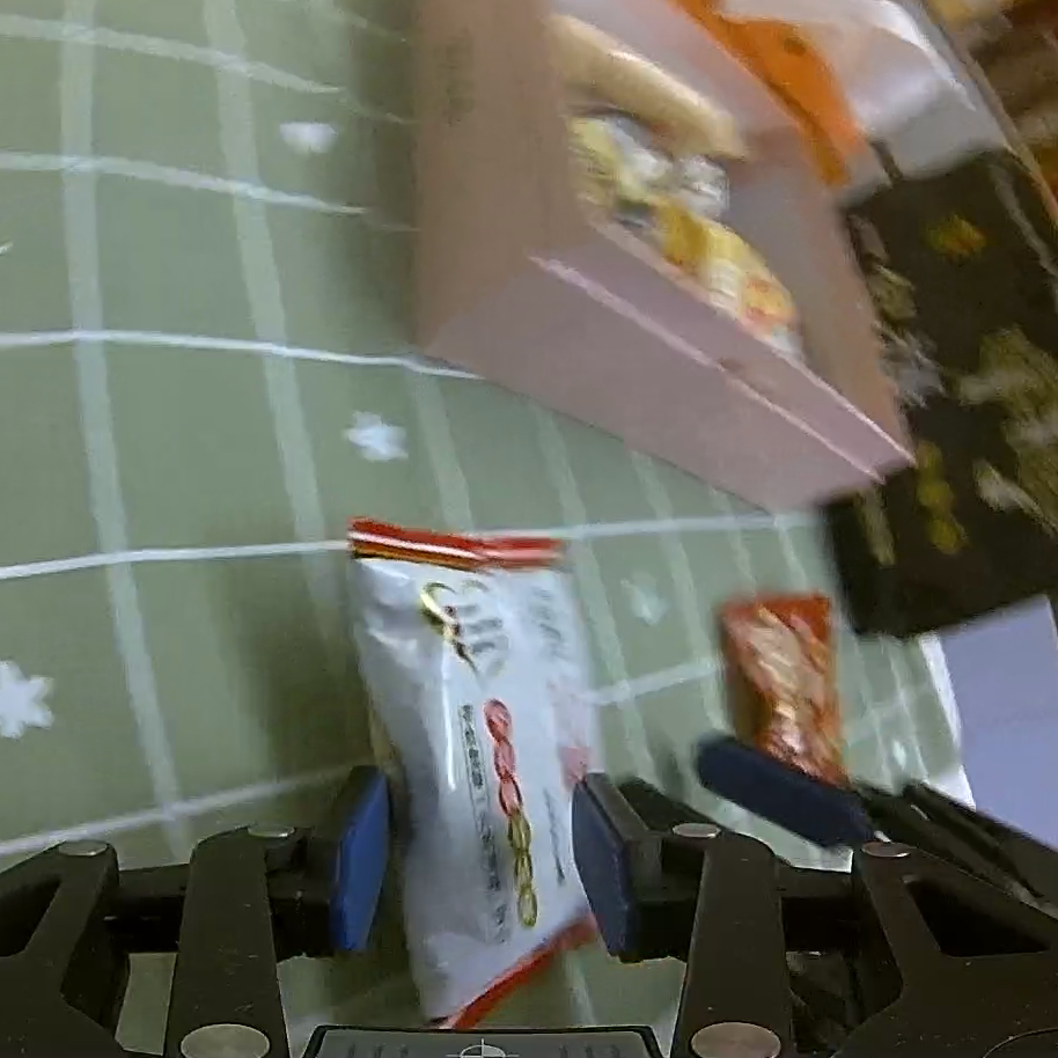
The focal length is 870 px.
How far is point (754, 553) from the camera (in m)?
0.333
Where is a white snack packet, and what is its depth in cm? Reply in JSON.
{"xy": [465, 627], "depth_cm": 16.0}
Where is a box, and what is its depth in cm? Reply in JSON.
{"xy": [543, 299], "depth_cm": 21.5}
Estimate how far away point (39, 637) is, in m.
0.144
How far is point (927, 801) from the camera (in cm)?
22.9
